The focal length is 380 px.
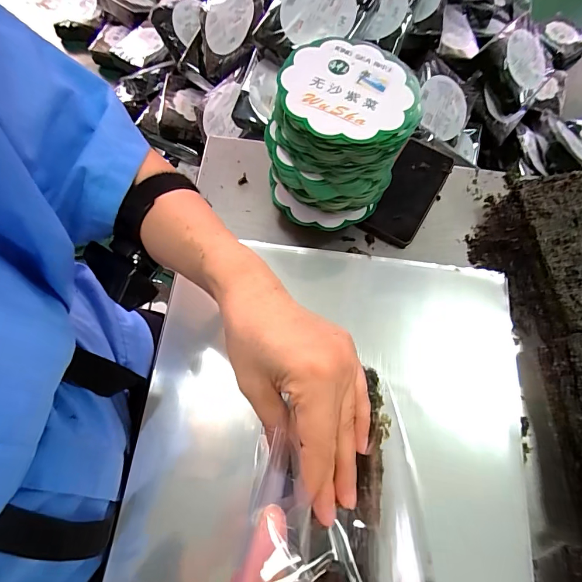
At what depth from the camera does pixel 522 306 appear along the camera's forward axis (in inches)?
19.00

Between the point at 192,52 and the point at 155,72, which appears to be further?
the point at 155,72

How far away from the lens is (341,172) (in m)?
0.39

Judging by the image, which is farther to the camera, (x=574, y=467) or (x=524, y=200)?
(x=524, y=200)

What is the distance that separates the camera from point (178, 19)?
3.480 feet

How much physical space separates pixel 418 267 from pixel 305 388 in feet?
1.13

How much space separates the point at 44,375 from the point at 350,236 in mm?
383

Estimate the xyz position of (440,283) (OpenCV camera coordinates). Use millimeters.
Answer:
(191, -8, 488)

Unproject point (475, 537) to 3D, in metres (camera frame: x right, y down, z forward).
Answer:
(0.202, 0.270, 0.409)

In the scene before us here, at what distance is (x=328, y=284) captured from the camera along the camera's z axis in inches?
19.67

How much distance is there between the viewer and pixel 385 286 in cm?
49.5

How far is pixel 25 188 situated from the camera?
21.9 centimetres

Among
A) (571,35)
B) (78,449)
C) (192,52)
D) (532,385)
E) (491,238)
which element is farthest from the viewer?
(571,35)

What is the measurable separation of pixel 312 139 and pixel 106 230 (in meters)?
0.21

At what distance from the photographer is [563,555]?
39.3 centimetres

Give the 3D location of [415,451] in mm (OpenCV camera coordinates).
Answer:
(153, 198, 461)

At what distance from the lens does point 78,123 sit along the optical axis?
27.9cm

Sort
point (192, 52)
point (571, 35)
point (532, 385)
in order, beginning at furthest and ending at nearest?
point (571, 35)
point (192, 52)
point (532, 385)

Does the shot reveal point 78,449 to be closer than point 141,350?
Yes

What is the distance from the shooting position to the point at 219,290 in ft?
0.79

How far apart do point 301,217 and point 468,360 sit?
0.27 m

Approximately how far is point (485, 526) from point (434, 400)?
0.14m

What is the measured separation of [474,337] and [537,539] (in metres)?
0.22
